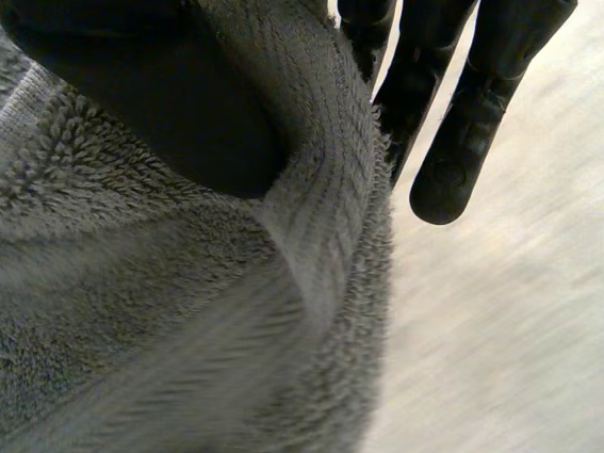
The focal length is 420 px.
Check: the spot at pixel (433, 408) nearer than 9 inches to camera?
Nope.

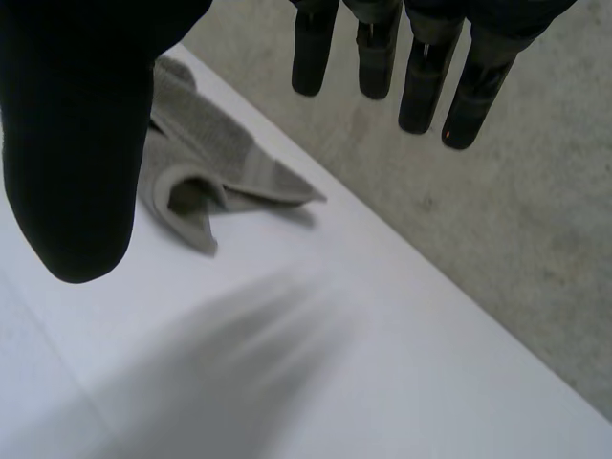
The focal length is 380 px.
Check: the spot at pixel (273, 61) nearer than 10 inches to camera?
Nope.

